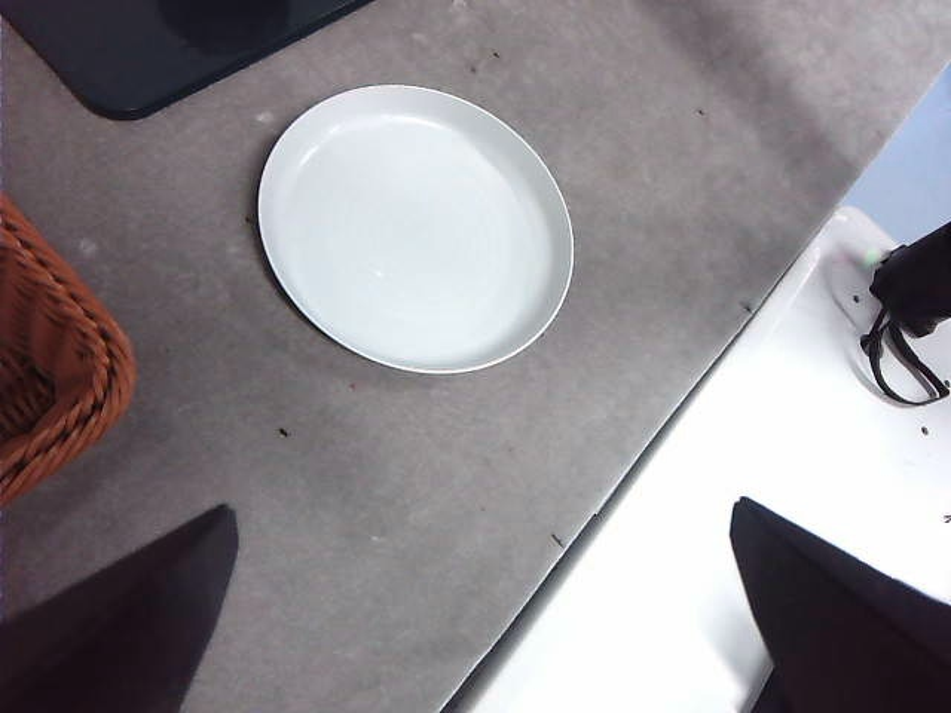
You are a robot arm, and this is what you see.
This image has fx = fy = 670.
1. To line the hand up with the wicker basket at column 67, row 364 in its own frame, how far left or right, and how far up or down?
Left by 18.0 cm, then down by 3.4 cm.
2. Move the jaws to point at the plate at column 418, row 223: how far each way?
Left by 4.3 cm, then up by 0.4 cm.
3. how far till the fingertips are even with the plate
Approximately 30.7 cm.
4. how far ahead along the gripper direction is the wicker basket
Approximately 16.6 cm.
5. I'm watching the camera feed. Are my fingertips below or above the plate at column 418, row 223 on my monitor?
Below.
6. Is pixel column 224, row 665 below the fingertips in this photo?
Yes.
